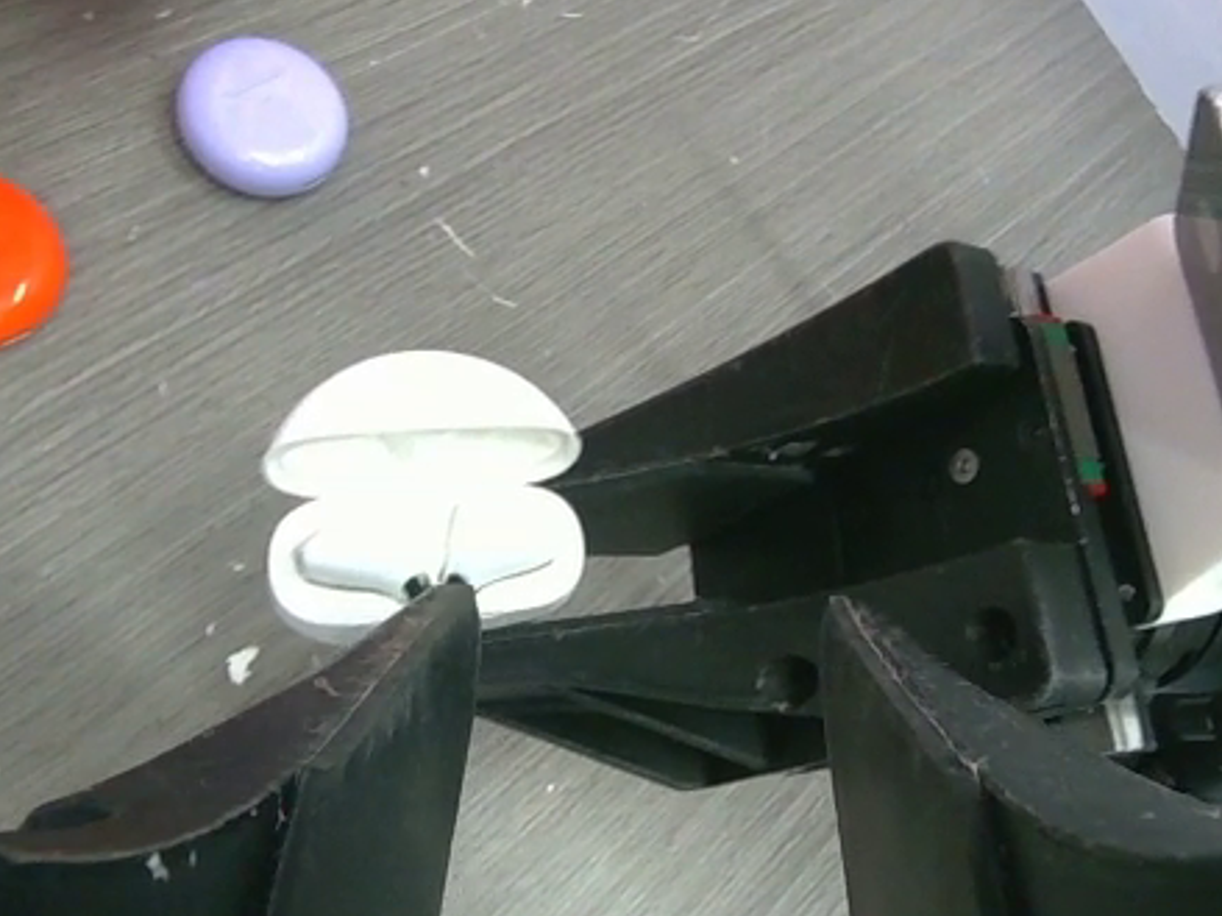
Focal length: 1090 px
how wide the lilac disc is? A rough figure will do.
approximately 0.05 meters

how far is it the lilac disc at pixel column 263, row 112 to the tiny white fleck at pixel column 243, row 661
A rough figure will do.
approximately 0.16 meters

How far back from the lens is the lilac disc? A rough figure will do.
approximately 0.32 meters

